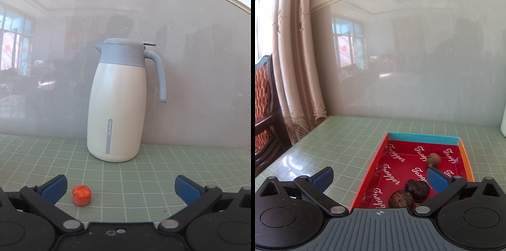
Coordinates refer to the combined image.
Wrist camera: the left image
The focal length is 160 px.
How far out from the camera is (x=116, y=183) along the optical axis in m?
0.303

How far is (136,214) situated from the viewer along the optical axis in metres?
0.234

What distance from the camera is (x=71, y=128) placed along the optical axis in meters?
0.473

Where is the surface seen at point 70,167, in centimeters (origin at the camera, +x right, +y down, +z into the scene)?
(-11.6, 8.8, 32.8)

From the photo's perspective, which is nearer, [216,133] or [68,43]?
[68,43]

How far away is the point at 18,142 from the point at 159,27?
49.6 cm

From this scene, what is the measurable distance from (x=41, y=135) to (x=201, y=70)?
0.525 metres

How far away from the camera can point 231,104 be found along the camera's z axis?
19.19 inches

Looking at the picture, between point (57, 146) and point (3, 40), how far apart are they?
1.261 ft

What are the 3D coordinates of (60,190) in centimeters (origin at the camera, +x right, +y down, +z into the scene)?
(-4.8, 4.8, 10.9)

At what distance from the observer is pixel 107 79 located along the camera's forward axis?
0.323 meters

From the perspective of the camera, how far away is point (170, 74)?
1.460 feet

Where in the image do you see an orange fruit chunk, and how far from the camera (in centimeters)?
[81, 195], 23.0 centimeters

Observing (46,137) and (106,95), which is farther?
(46,137)

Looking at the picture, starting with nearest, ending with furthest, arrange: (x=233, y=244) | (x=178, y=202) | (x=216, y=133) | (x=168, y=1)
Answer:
(x=233, y=244) < (x=178, y=202) < (x=168, y=1) < (x=216, y=133)

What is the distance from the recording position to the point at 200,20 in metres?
0.395

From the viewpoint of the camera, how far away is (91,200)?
0.251 meters

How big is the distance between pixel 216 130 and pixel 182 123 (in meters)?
0.137
